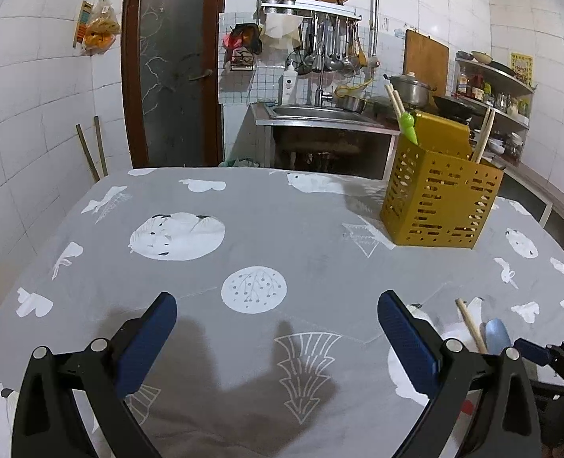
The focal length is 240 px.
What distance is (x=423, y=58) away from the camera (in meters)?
1.190

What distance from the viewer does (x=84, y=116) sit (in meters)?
1.011

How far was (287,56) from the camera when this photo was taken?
115.9 centimetres

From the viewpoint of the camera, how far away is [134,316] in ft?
0.583

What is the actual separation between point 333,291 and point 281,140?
930 millimetres

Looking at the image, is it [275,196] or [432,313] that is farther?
[275,196]

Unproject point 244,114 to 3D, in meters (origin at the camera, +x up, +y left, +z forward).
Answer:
(0.691, 0.222, 1.350)

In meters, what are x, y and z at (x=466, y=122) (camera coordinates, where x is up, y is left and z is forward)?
(0.676, -1.194, 1.136)

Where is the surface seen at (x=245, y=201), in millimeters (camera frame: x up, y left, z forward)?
(40, 52, 346)

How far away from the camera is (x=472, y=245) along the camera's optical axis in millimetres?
288

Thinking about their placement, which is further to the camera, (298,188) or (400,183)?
(298,188)

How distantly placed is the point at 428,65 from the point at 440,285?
5.909 feet

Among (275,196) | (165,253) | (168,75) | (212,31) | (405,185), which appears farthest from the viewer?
(168,75)

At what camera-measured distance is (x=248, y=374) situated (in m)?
0.153

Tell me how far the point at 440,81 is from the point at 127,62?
2.145 m

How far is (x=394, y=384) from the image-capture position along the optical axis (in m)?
0.145

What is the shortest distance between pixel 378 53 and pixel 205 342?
1.719m

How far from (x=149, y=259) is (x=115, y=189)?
0.685 feet

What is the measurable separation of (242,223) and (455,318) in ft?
0.894

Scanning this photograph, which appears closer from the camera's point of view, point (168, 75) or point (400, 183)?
point (400, 183)

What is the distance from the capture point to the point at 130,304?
0.612ft

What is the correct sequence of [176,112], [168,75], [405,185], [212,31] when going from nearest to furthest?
[405,185] → [212,31] → [168,75] → [176,112]

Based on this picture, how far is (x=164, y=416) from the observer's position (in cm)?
11.5
